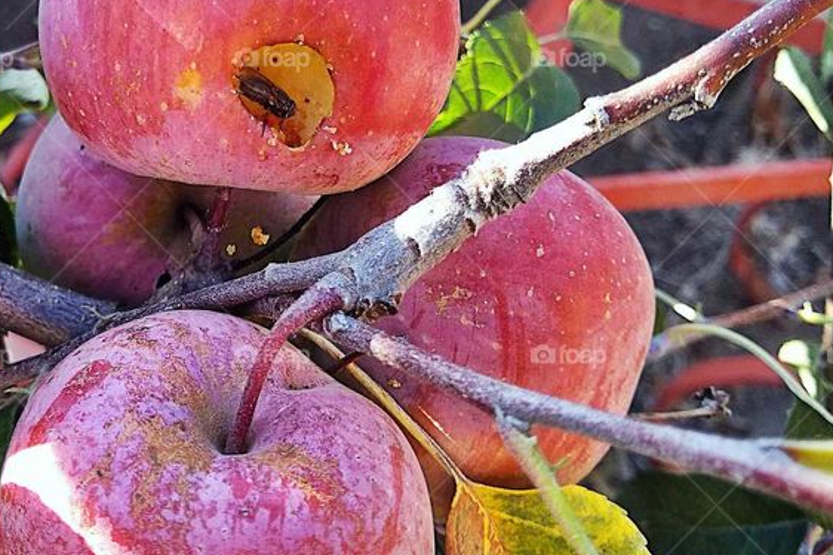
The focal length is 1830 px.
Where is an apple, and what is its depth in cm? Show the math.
Pixel: (251, 12)
Edge pixels: (40, 6), (458, 15)
Apparent size = sqrt((458 - 40)^2 + (15 - 6)^2) = 418 px
Actual size: about 7.4 cm
Depth = focal length * actual size / apparent size = 1830 * 7.4 / 418 = 32.4 cm
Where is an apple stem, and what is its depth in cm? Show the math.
Pixel: (270, 352)
Edge pixels: (224, 451), (320, 288)
Apparent size = sqrt((320 - 224)^2 + (451 - 288)^2) = 189 px
Actual size: about 3.1 cm
Depth = focal length * actual size / apparent size = 1830 * 3.1 / 189 = 30.0 cm
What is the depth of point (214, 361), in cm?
31.7
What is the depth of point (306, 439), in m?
0.301
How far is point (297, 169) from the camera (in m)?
0.329
